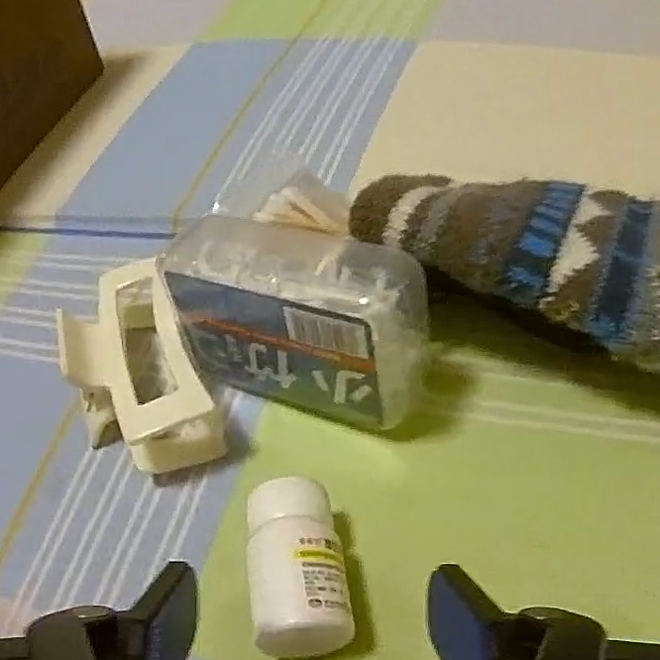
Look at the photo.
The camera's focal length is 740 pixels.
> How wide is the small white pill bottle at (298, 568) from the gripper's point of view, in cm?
2.8 centimeters
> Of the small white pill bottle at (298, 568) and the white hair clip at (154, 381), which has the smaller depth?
the small white pill bottle
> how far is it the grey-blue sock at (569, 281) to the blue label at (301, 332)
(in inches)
3.3 inches
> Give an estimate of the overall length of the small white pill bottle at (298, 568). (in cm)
5.3 centimeters
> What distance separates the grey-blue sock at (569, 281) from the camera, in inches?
8.4 inches
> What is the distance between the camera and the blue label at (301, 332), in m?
0.225 meters
